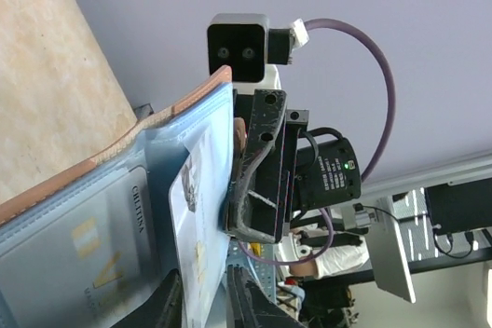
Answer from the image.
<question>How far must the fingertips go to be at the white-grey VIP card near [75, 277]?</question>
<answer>about 53 millimetres</answer>
